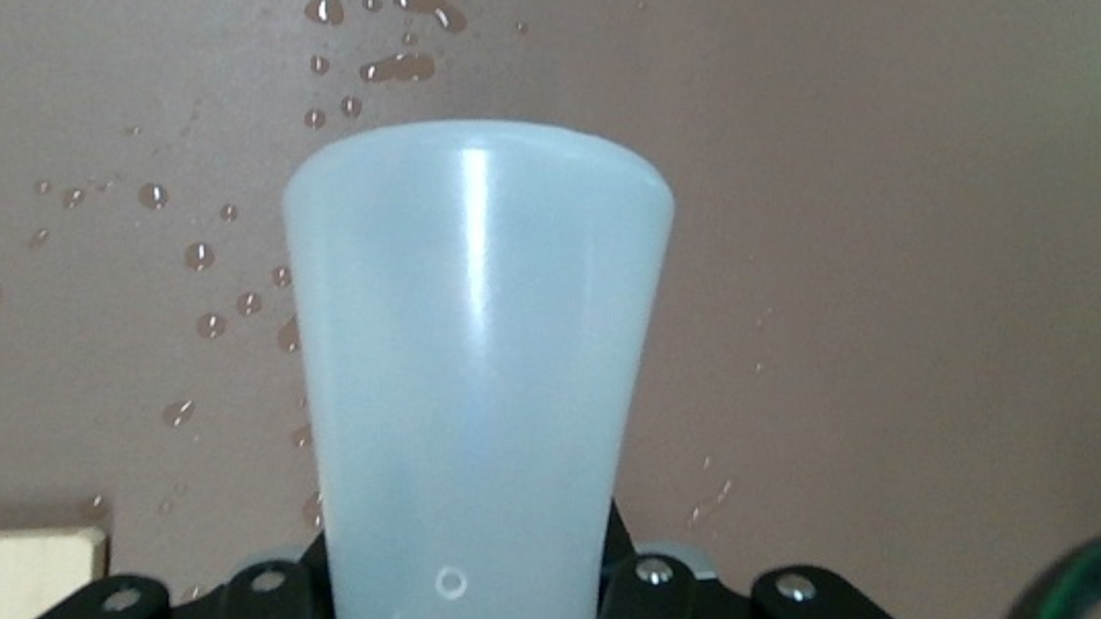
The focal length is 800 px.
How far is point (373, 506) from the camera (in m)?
0.118
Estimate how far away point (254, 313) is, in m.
0.330
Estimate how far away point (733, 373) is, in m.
0.366
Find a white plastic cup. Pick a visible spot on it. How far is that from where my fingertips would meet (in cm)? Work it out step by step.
Where the fingertips would meet: pixel (485, 502), depth ≈ 16.4 cm
White plastic cup: pixel (476, 260), depth ≈ 11.7 cm
Forward = object depth − fingertip depth = 11.7 − 16.4 = -4.7 cm
Right of the fingertips ≈ 0.2 cm
Down from the fingertips ≈ -5.3 cm
Straight-line distance = √(forward² + right² + down²) = √((-4.7)² + 0.2² + (-5.3)²) = 7.1 cm
